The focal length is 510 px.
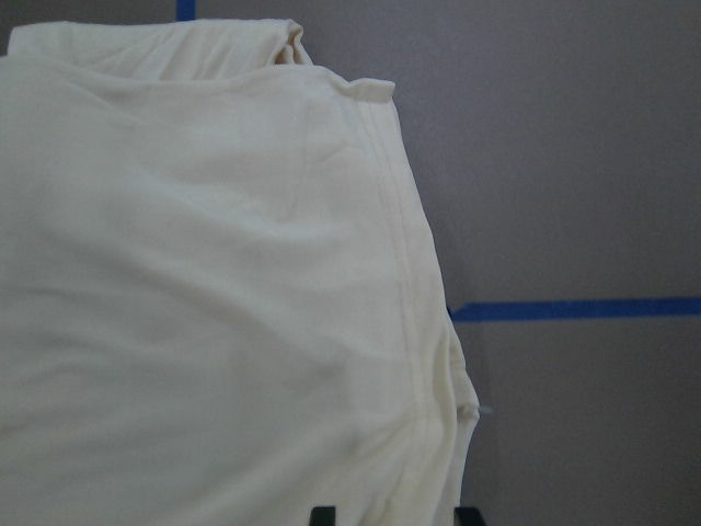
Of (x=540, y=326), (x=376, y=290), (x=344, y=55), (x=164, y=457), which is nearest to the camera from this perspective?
(x=164, y=457)

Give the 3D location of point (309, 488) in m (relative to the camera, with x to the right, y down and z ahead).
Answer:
(-0.017, 0.092, 0.206)

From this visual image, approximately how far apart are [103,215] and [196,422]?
0.314ft

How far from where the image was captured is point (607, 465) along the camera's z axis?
242 millimetres

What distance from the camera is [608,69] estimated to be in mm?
309

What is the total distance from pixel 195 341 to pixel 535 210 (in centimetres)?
18.6

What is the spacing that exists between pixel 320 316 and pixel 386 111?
0.114 m

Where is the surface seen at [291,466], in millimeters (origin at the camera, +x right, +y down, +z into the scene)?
(-25, 84, 207)

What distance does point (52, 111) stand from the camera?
23.2 cm

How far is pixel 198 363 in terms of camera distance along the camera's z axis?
0.211 m

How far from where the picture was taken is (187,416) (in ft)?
0.670

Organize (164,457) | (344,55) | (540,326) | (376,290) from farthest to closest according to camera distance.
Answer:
(344,55)
(540,326)
(376,290)
(164,457)

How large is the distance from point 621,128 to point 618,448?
0.590ft

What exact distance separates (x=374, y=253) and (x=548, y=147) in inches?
5.00

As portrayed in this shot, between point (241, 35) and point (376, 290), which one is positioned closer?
point (376, 290)

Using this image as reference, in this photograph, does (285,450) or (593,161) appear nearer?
(285,450)

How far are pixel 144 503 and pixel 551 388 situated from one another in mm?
188

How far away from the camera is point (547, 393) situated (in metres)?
0.247

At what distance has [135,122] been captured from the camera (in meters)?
0.240

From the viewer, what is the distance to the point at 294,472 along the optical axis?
20.7 centimetres

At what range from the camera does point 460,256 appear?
0.852 feet

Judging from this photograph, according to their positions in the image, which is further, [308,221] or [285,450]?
[308,221]

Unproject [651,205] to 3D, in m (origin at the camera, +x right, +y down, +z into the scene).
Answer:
(0.170, -0.032, 0.287)
